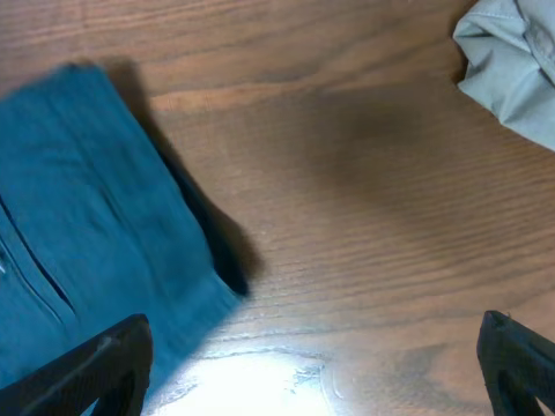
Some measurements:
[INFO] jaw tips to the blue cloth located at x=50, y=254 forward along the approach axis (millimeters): 134
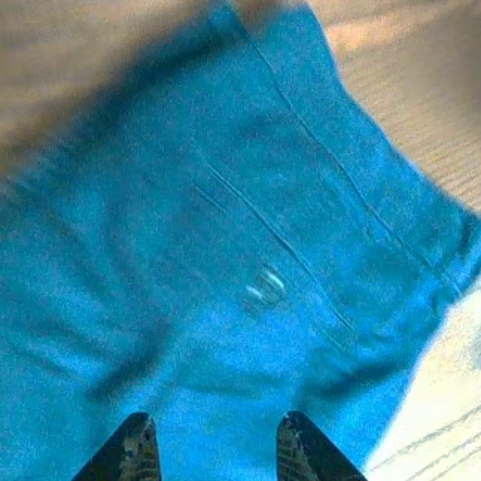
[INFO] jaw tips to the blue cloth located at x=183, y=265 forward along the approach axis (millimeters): 156
